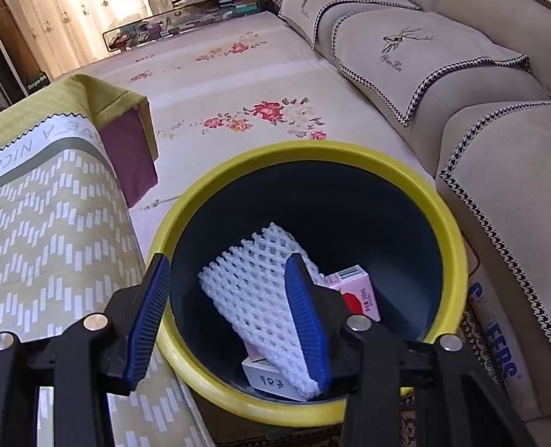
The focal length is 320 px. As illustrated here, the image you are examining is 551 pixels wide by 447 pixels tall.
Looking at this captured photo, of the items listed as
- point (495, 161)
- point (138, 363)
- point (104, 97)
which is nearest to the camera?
point (138, 363)

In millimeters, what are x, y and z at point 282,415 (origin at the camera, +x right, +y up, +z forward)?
(8, -106, 154)

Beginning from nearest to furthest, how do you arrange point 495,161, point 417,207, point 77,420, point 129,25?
point 77,420 < point 417,207 < point 495,161 < point 129,25

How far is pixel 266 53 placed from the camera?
1.490m

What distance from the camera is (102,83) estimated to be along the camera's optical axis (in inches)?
15.11

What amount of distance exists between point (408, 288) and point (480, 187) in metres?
0.484

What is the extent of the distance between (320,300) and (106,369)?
62mm

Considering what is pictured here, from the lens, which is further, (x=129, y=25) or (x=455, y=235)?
(x=129, y=25)

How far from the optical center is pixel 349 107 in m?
1.103

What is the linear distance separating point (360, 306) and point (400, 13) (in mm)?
1189

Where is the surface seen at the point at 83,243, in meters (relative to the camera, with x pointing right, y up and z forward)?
(-0.128, -0.017, 0.188)

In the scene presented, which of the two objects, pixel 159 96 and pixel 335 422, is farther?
pixel 159 96

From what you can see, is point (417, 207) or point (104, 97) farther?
point (104, 97)

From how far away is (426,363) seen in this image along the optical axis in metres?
0.073

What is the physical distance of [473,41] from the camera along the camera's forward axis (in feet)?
2.576

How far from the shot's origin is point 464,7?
0.936 meters

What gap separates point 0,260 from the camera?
0.584 feet

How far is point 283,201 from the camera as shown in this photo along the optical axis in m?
0.307

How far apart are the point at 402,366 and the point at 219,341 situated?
0.221m

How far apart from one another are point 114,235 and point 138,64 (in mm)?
1925

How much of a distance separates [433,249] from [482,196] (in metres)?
0.489

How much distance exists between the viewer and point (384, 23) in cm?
91.6

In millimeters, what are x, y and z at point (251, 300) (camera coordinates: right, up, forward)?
(-18, -64, 259)
